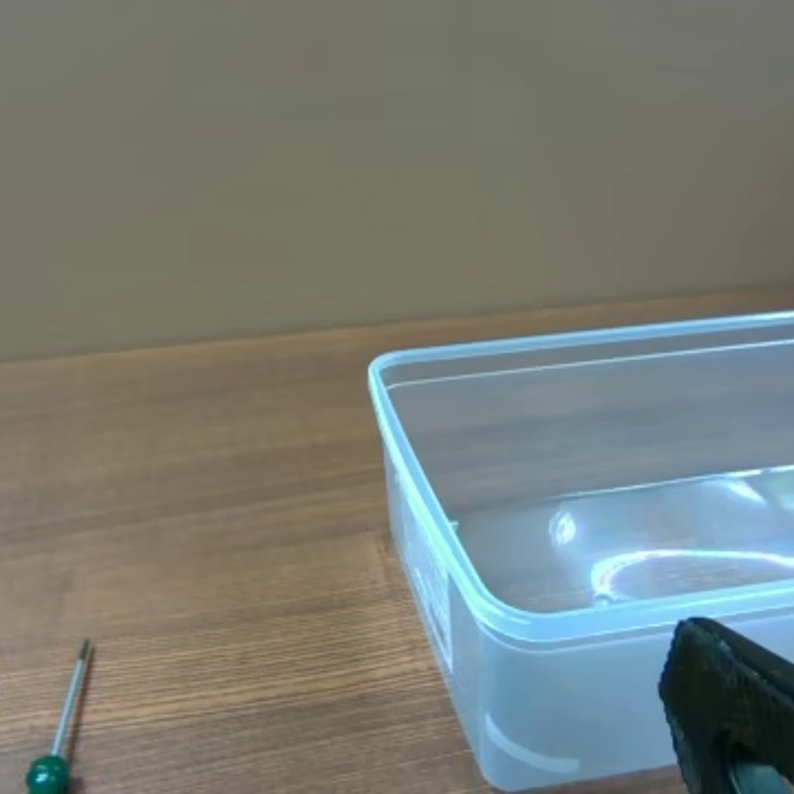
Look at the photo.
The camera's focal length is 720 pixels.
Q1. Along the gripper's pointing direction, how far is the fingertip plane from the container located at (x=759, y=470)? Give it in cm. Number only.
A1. 27.2

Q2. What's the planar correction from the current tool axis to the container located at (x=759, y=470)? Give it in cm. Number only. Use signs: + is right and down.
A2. +24.1, +14.0

